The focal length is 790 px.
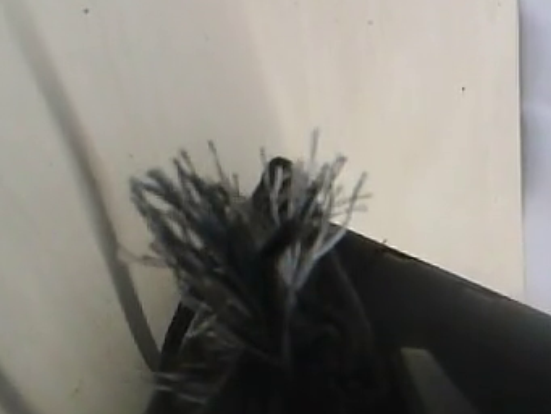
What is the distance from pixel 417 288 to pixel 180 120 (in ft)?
0.338

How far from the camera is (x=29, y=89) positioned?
23.9 cm

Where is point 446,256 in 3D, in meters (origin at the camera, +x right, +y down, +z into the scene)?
(0.109, 0.031, 0.500)

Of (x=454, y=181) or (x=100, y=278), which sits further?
(x=454, y=181)

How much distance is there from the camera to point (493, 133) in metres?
0.495

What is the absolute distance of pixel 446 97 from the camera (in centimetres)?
43.3

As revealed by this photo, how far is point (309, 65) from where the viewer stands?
33.4 cm

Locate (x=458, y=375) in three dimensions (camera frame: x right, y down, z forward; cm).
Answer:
(5.7, 5.3, 24.5)

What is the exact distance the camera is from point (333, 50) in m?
0.343

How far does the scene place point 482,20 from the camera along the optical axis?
43.7 centimetres

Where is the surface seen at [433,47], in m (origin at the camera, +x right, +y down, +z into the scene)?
(0.081, -0.082, 0.406)

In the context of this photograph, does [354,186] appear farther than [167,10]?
Yes

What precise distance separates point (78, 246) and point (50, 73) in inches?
2.33

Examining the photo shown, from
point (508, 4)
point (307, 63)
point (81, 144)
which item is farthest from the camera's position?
point (508, 4)

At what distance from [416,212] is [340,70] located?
12.8 centimetres

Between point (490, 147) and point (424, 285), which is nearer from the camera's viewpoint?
point (424, 285)

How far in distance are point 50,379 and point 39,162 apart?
79 millimetres

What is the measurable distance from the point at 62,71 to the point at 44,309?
7.8 centimetres

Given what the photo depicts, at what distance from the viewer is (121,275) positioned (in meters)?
0.290

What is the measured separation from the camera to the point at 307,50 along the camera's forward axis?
0.330m

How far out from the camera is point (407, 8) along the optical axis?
1.234 feet

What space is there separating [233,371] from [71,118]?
0.541 ft

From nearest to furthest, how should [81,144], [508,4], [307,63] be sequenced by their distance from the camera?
1. [81,144]
2. [307,63]
3. [508,4]
